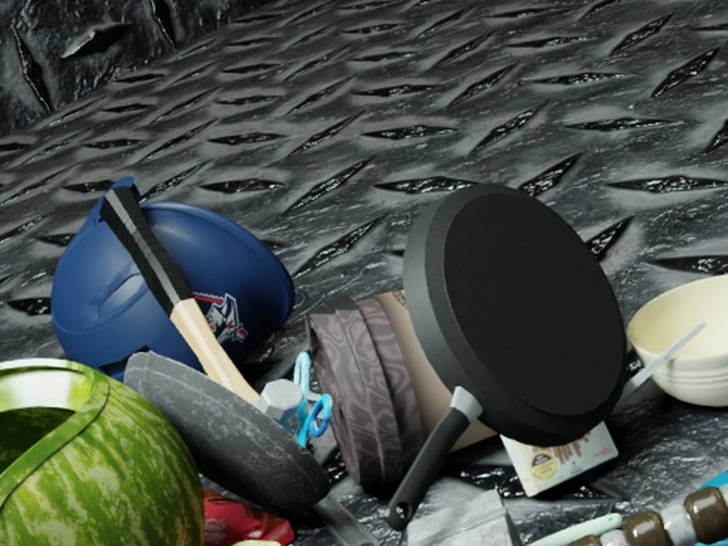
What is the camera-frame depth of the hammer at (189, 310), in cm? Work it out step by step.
Opposite edges: (114, 187), (244, 400)
Physical size across the line of sight ≈ 23.9 cm
Size in pixels = sqrt((244 - 114)^2 + (400 - 187)^2) = 250 px
Focal length ≈ 1370 px
Depth = focal length * physical size / size in pixels = 1370 * 23.9 / 250 = 131.0 cm
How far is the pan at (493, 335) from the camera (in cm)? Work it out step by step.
Opposite edges: (425, 212), (405, 526)
Physical size across the line of sight ≈ 24.4 cm
Size in pixels = sqrt((425 - 405)^2 + (526 - 212)^2) = 315 px
Depth = focal length * physical size / size in pixels = 1370 * 24.4 / 315 = 106.1 cm
